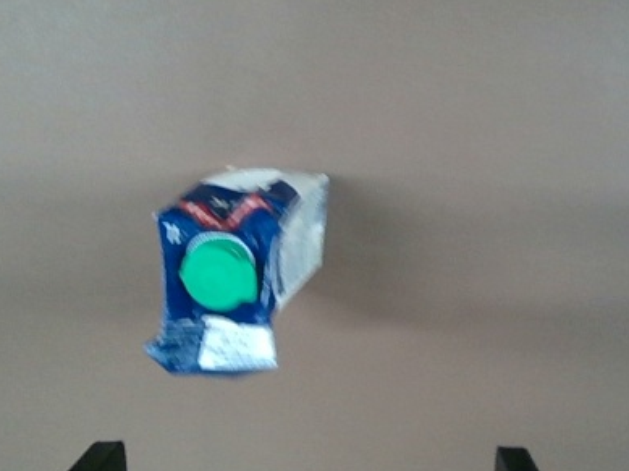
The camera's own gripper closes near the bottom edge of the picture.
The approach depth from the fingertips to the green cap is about 0.117m.
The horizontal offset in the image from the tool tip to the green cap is 0.049m to the left.
